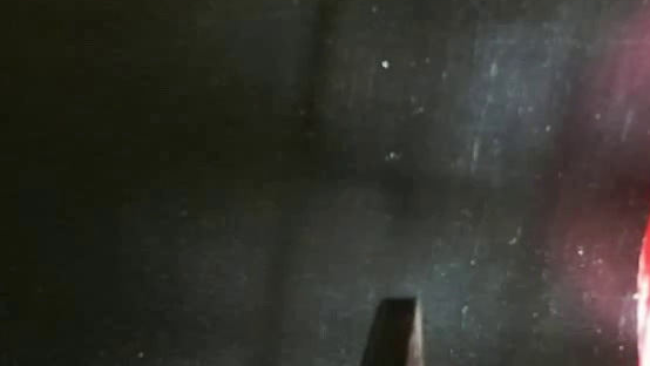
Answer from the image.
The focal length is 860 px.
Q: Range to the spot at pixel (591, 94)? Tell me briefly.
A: The spot at pixel (591, 94) sits 18.0 cm from the camera.
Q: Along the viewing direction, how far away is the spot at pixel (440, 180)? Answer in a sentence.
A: The z-distance from the camera to the spot at pixel (440, 180) is 19.0 cm.
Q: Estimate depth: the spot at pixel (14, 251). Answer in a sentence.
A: Along the camera's viewing axis, the spot at pixel (14, 251) is 20.6 cm out.
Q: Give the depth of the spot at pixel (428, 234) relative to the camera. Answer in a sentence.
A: The camera is separated from the spot at pixel (428, 234) by 19.4 cm.
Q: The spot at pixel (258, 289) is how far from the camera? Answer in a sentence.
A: Judging by eye, the spot at pixel (258, 289) is 20.2 cm from the camera.
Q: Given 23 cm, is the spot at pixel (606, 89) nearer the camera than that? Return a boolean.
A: True
